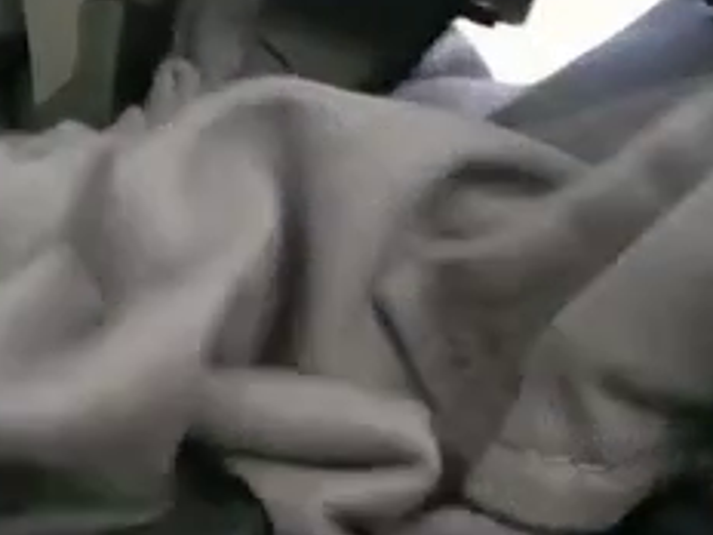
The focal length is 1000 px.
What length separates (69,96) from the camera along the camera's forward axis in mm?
145

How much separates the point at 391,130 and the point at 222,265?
2.3 cm

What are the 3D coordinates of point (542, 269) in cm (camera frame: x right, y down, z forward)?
(1.8, 0.0, 10.0)

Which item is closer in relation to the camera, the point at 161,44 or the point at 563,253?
the point at 563,253

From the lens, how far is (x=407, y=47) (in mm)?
135

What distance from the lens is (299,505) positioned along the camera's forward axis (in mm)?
96

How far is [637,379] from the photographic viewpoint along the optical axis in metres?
0.092

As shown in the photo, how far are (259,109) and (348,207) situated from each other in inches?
0.60

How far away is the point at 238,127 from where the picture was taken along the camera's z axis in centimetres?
10.9

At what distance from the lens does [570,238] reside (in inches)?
3.91

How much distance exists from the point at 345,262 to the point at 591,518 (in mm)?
36

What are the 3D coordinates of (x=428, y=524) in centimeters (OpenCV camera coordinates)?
(0.7, 2.6, 9.9)

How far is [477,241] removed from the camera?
102 mm

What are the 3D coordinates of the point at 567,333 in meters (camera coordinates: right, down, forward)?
(0.020, 0.006, 0.094)

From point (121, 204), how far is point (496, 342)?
0.042 meters

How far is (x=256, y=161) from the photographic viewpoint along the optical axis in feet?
0.355

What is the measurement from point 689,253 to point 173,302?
0.160 ft

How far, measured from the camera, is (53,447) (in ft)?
0.304

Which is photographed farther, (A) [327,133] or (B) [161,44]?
(B) [161,44]

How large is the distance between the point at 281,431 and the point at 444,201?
29mm
